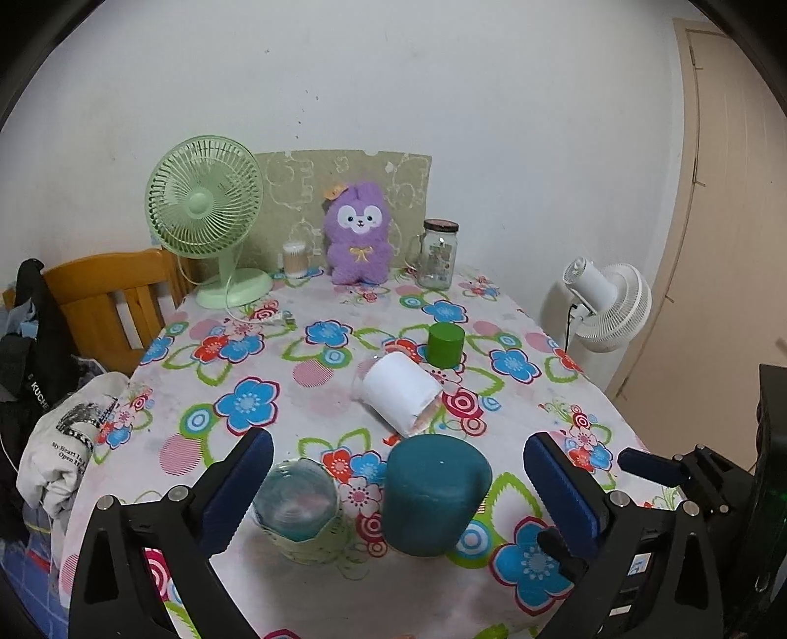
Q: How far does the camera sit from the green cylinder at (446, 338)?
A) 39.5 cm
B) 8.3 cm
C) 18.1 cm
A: A
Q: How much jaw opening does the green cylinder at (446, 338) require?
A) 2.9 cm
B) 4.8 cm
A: B
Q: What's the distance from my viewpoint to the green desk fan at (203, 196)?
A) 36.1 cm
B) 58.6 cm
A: A
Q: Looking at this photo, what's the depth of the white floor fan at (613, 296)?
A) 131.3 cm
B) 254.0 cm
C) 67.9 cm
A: C
